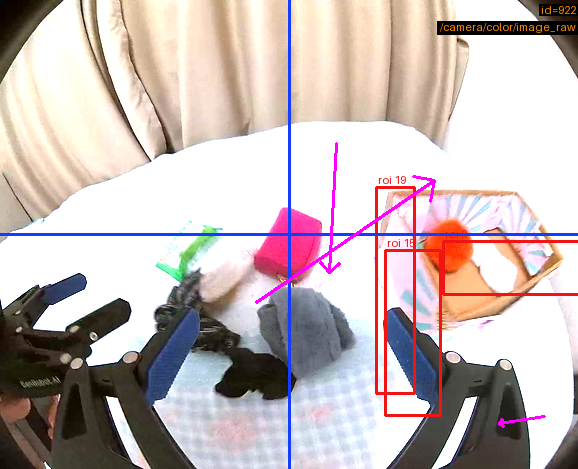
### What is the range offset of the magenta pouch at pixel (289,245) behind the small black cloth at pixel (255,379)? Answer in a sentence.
Relative to the camera, the magenta pouch at pixel (289,245) is deeper than the small black cloth at pixel (255,379) by 0.082 m.

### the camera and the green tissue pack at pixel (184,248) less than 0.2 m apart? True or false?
False

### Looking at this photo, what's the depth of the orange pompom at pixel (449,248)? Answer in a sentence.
The orange pompom at pixel (449,248) sits 0.220 m from the camera.

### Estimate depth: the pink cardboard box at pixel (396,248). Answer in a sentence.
The camera is separated from the pink cardboard box at pixel (396,248) by 0.209 m.

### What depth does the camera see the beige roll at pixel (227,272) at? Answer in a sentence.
The distance from the camera to the beige roll at pixel (227,272) is 0.265 m.

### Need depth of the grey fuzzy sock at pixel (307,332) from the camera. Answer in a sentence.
The grey fuzzy sock at pixel (307,332) appears at a camera distance of 0.174 m.

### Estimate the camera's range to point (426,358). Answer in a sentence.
Measured from the camera, point (426,358) is 0.064 m away.

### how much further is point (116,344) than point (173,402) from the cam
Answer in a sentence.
Point (116,344) sits deeper in the scene than point (173,402), by 0.041 m.

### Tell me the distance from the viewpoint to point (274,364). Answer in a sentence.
Point (274,364) appears at a camera distance of 0.190 m.

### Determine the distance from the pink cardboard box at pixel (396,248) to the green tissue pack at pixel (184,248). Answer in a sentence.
Measured in 3D, the distance from the pink cardboard box at pixel (396,248) to the green tissue pack at pixel (184,248) is 0.263 m.

